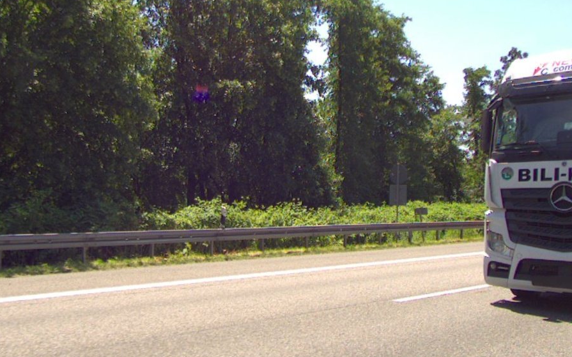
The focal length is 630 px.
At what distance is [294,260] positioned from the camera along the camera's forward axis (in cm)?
1598

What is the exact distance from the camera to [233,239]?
20.1 meters

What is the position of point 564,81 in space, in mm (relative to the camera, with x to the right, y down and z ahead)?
(3924, -1324, 9724)

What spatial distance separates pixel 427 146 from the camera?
7075 cm

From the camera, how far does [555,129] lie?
11.0 m

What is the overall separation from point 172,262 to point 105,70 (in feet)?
30.0

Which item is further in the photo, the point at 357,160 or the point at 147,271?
the point at 357,160

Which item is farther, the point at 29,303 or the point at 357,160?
the point at 357,160

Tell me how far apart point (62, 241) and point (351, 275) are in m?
6.21

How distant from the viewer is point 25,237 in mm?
12750

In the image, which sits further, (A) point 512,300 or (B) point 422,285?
(B) point 422,285

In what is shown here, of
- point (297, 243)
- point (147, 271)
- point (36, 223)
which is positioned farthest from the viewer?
point (297, 243)

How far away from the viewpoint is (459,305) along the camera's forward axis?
925 centimetres

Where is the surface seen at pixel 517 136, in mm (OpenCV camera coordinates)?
(3429, -584, 10083)

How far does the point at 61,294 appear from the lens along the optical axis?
31.0 feet

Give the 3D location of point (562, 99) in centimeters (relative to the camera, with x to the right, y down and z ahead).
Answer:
(453, -125, 1131)

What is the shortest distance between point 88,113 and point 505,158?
630 inches

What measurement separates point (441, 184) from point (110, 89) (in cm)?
4931

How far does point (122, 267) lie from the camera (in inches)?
542

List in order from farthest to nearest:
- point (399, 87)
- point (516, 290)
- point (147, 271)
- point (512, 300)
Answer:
point (399, 87), point (147, 271), point (516, 290), point (512, 300)

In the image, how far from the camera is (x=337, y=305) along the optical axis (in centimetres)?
904

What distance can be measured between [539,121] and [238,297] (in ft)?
19.2

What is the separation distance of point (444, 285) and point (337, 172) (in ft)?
109
